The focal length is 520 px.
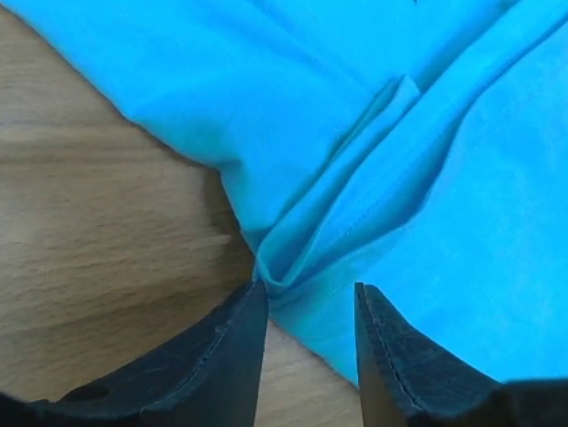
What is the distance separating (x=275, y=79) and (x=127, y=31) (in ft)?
0.15

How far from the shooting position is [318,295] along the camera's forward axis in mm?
172

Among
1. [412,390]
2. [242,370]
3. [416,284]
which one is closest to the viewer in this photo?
[412,390]

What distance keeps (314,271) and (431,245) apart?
1.94 inches

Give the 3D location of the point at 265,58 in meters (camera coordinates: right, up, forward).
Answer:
(-0.006, 0.049, 0.169)

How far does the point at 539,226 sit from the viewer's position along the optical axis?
215 millimetres

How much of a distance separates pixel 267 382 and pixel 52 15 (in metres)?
0.13

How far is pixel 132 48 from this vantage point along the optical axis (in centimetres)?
15.5

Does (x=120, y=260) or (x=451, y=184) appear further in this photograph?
(x=451, y=184)

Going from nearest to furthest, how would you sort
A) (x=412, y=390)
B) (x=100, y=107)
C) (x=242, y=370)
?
(x=412, y=390), (x=242, y=370), (x=100, y=107)

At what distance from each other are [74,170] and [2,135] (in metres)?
0.02

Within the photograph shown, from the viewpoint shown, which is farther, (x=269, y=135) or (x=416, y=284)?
(x=416, y=284)

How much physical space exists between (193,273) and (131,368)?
0.08m

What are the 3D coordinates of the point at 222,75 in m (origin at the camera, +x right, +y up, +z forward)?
(-0.019, 0.042, 0.165)

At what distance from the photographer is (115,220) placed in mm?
161

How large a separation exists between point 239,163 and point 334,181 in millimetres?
34

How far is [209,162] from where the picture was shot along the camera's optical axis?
0.16 metres

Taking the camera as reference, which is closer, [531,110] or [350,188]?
[350,188]

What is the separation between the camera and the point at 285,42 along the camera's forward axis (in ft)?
0.56

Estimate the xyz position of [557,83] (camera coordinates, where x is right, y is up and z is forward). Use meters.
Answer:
(0.115, 0.054, 0.211)

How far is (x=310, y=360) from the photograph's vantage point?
0.611 feet

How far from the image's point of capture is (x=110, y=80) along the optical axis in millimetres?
155

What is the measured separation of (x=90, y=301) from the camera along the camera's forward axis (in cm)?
16.0
